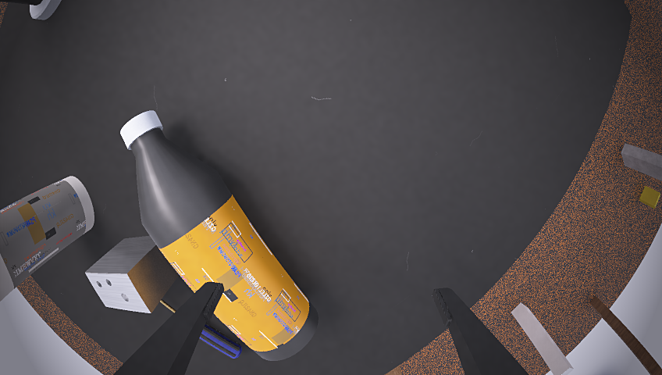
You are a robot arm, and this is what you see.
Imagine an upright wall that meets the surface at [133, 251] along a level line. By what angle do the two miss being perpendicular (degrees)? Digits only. 90
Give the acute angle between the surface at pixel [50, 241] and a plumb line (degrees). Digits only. 0
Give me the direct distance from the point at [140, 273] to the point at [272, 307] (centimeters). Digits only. 11
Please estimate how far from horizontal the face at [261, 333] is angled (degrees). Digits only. 14
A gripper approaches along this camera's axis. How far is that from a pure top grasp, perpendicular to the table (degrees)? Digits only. 19
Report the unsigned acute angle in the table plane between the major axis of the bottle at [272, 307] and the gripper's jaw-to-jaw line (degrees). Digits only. 61
